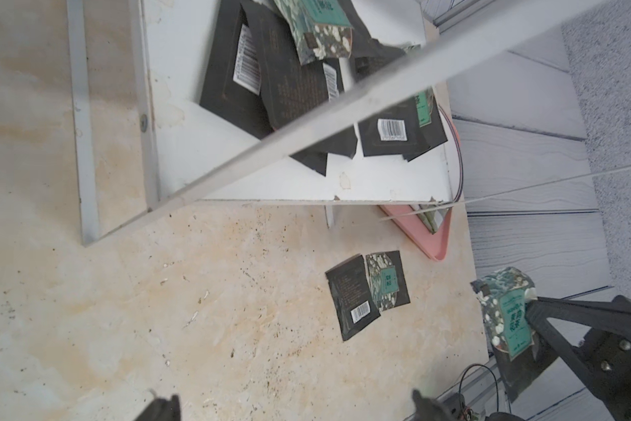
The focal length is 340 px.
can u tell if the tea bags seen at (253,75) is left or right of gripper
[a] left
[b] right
[a]
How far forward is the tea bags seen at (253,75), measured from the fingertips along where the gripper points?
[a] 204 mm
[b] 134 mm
[b]
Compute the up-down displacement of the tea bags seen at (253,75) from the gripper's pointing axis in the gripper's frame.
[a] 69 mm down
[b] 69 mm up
[b]
